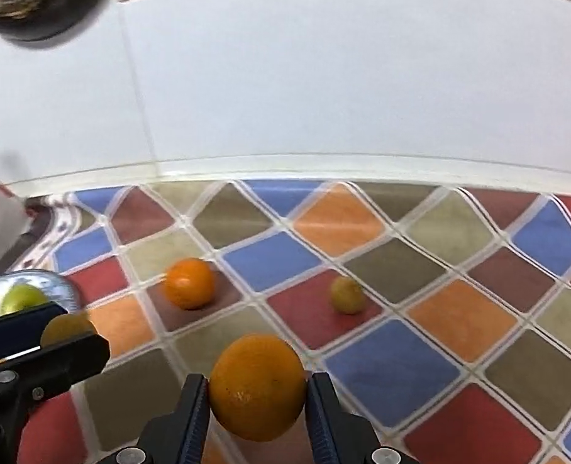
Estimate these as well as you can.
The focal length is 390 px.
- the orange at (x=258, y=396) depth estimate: 10 cm
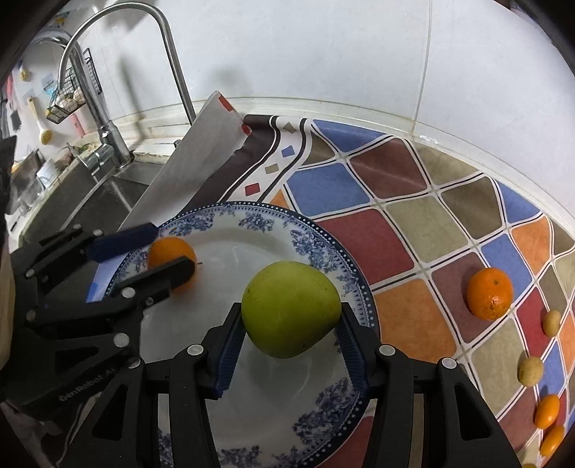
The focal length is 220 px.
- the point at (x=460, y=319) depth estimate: 13 cm
